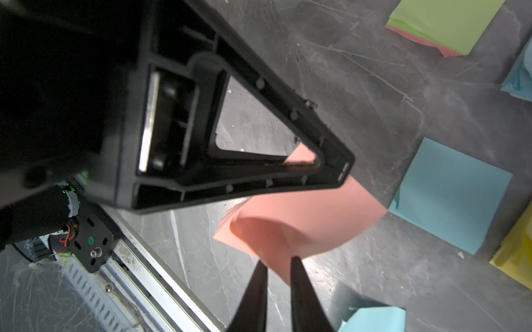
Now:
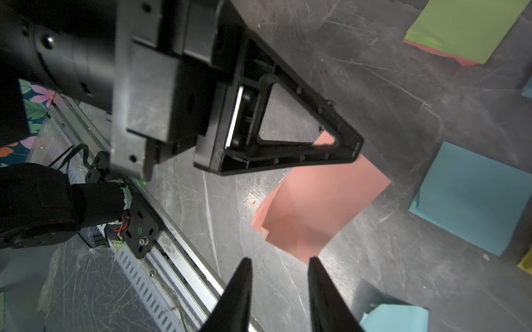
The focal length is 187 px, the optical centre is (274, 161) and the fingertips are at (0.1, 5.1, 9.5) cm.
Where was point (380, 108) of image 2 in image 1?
[361, 100]
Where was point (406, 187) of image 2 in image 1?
[386, 186]
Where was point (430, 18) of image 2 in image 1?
[414, 3]
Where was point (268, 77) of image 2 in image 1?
[207, 59]
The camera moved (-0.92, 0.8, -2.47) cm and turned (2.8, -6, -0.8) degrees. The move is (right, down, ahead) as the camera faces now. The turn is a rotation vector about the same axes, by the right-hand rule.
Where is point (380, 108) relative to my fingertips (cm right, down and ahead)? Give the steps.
Same point in image 1: (361, 100)
Lens distortion: small
Corrected for the turn = (361, 100) rotated by (-2.8, 6, 0.8) degrees = (385, 108)
Shift in x = 385 − 380 = 5 px, too small to triangulate
Estimated depth ≈ 21.1 cm
Right of the camera ≈ 12.0 cm
Down from the camera ≈ -5.6 cm
From the fingertips = (right, down, depth) − fingertips = (12.0, -5.6, 21.1) − (0.1, 5.1, 9.5) = (11.9, -10.7, 11.6) cm
Is that point where the fingertips would close? no
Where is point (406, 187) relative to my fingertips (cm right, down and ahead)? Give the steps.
Same point in image 1: (386, 186)
Lens distortion: small
Corrected for the turn = (386, 186) rotated by (-2.8, 6, 0.8) degrees = (415, 199)
Shift in y = 199 − 187 = 12 px
Pixels from centre = 199 − 161 = 38 px
Depth = (focal length × move down − pixels from centre × move ahead) / shift = (187 × 0.8 − 38 × (-2.47)) / 12 = (149.6 − (-93.86)) / 12 = 243.46 / 12 = 20.3 cm
Right of the camera = (x − centre x) × depth / focal length = (406 − 274) × 20.3 / 187 = 14.3 cm
Down from the camera = (y − centre y) × depth / focal length = (187 − 161) × 20.3 / 187 = 2.8 cm
From the fingertips = (right, down, depth) − fingertips = (14.3, 2.8, 20.3) − (0.1, 5.1, 9.5) = (14.2, -2.3, 10.8) cm
Is that point where the fingertips would close? no
